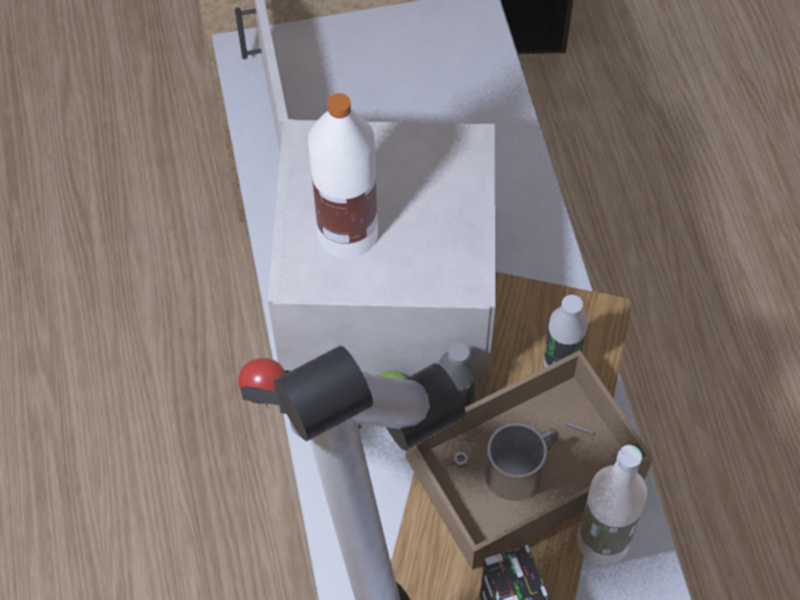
Which sits closer to the camera, the bottle at pixel (613, 509) or the surface at (563, 53), in this frame? Tell me briefly.
The bottle at pixel (613, 509).
Which sits closer to the camera, the surface at (639, 424) or the mug at pixel (517, 460), in this frame? Tell me briefly.
The mug at pixel (517, 460).
Estimate how far from the lens the surface at (425, 141) is. Tell me briefly.
Estimated at 2.25 m.
Give me the depth of the surface at (553, 315). Tell me briefly.
Its depth is about 2.20 m.
